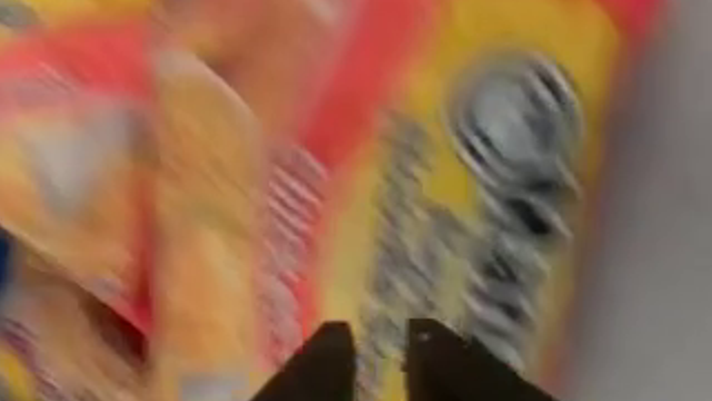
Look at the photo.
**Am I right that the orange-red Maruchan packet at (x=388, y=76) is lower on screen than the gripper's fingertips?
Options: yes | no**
no

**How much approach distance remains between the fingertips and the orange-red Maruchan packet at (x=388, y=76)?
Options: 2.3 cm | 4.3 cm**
4.3 cm

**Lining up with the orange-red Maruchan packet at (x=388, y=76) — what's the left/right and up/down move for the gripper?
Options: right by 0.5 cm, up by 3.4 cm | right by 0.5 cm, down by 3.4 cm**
right by 0.5 cm, up by 3.4 cm

